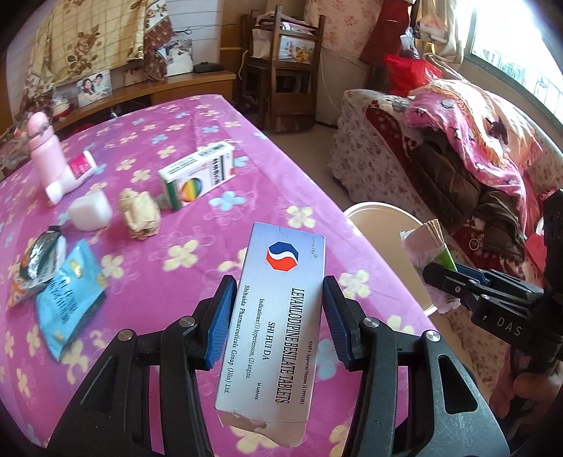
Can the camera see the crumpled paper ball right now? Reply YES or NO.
YES

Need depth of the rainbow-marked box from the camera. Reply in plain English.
The camera is 247 millimeters from the rainbow-marked box.

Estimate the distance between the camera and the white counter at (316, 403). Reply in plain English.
I can't find the white counter in this picture.

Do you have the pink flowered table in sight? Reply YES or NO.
YES

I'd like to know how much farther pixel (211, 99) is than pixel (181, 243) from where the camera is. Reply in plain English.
Just about 344 millimeters.

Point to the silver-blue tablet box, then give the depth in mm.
(278, 316), 99 millimeters

